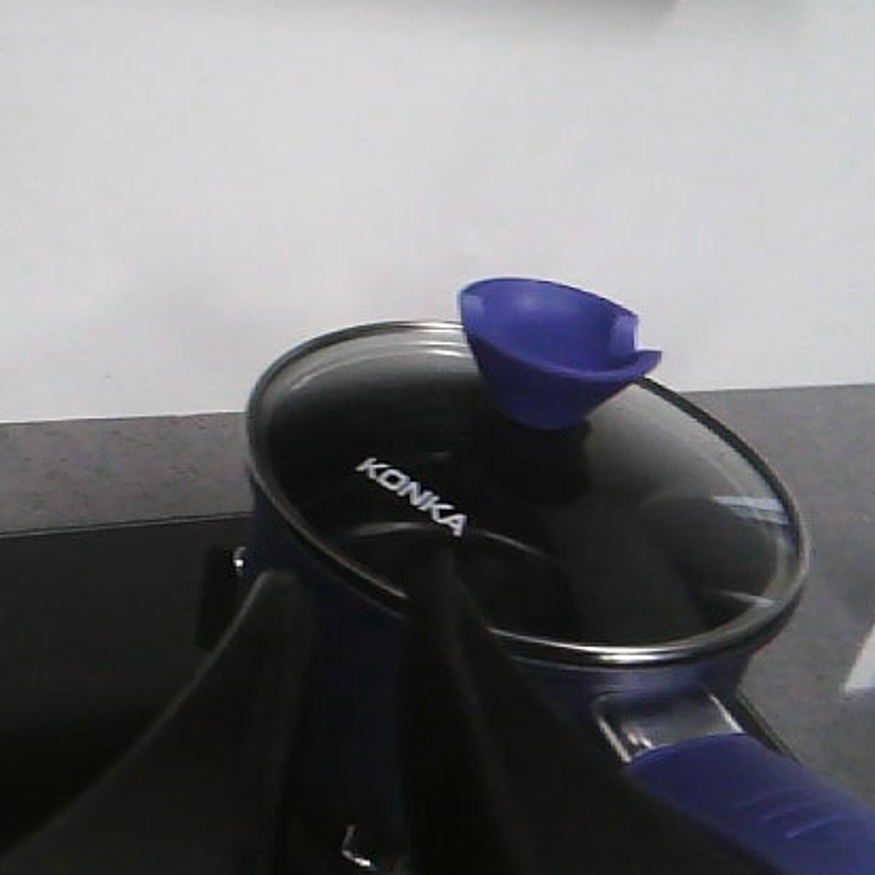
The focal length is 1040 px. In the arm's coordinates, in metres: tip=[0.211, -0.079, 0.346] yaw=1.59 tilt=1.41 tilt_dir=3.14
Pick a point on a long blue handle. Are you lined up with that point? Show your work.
Long blue handle: pixel (783, 816)
Going straight down, the gripper lands: below the picture
Gap right in the picture ≈ 0.102 m
Gap up in the picture ≈ 0.053 m
Picture right, in the arm's axes = (cos(yaw), sin(yaw)) = (cos(1.59), sin(1.59)) = (-0.019, 1.000)
Picture up, in the arm's axes = (-sin(yaw), cos(yaw)) = (-1.000, -0.019)
Move = gap right × picture right + gap up × picture up = 0.102 × (-0.019, 1.000) + 0.053 × (-1.000, -0.019) = (-0.055, 0.101) m
Goal = tip + move = (0.211, -0.079) + (-0.055, 0.101) = (0.156, 0.022) m
Length of the move = √((-0.055)² + 0.101²) = 0.115 m
Lined up (within 0.02 m)? 0.115 ≥ 0.02, so no
